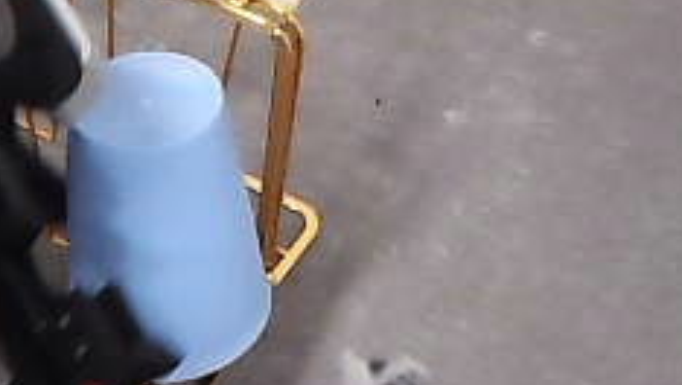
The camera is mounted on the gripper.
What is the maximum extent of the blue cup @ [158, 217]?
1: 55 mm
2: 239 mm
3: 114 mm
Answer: 3
